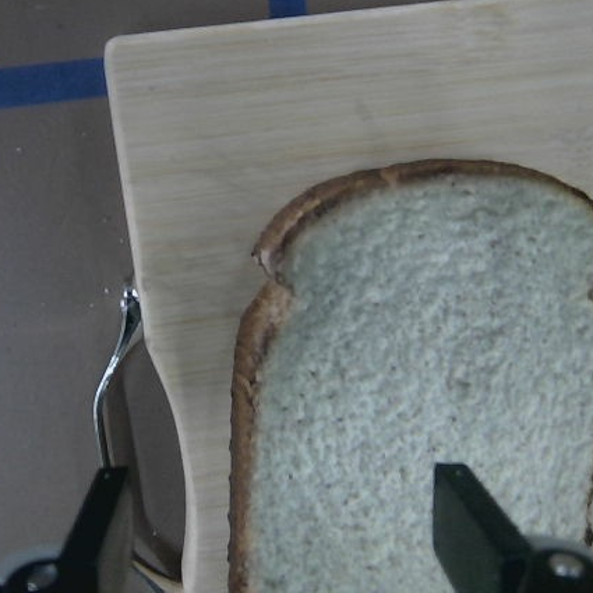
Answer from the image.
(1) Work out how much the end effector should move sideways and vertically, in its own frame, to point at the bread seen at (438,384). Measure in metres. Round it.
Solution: 0.04 metres right, 0.02 metres up
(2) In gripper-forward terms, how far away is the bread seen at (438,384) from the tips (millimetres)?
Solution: 17 millimetres
